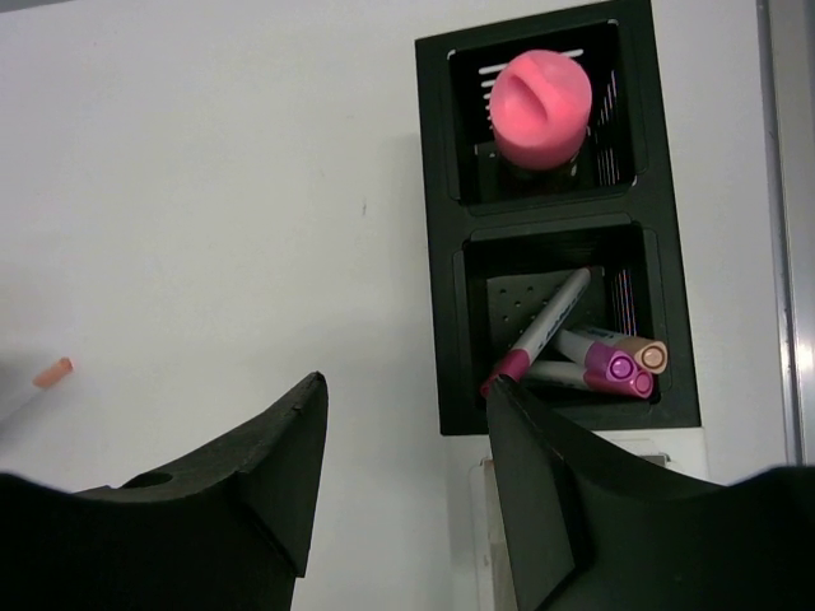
1. If each half of the frame held a separate inventory, which half's inventory, left or right, would be missing the leaning white marker at pixel [549, 325]?
left
2. If I flick the black holder at pixel [549, 217] sideways toward whichever left-or-right border of the image is farthest, does it go left or right?
left
